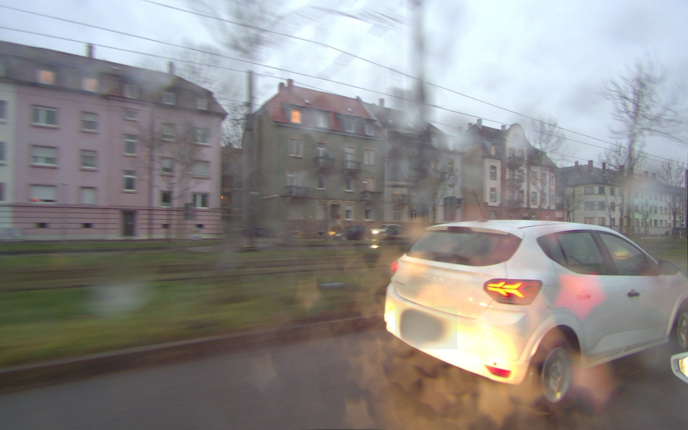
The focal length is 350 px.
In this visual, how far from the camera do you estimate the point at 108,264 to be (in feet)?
32.3

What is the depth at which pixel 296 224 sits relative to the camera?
3976 centimetres

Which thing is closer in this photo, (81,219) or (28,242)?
(28,242)

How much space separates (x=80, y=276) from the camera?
25.4 ft

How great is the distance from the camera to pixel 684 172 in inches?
1618

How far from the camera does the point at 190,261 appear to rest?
10.6 metres

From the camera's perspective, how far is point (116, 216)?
31.1 meters

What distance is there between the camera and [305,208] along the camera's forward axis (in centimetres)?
4036

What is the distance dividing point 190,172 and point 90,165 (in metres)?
7.89

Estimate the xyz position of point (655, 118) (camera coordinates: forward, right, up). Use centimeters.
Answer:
(1120, 982, 302)

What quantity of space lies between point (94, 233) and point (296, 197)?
62.6 ft

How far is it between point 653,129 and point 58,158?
38545 mm

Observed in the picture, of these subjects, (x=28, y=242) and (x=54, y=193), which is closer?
(x=28, y=242)

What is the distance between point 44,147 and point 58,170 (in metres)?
2.02

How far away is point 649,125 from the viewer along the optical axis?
39.6 ft

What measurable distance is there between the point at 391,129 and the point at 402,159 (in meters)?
0.60

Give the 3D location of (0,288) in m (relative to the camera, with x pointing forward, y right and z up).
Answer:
(6.18, -6.06, -1.20)

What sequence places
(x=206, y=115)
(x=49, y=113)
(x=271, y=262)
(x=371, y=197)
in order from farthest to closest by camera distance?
(x=371, y=197) → (x=49, y=113) → (x=271, y=262) → (x=206, y=115)

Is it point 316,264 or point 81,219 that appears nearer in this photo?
point 316,264

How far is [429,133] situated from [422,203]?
1.23m

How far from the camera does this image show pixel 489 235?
9.01ft

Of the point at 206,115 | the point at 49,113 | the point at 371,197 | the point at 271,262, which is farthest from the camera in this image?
the point at 371,197

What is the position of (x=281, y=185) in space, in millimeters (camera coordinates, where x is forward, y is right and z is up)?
(39014, -7223, 3451)
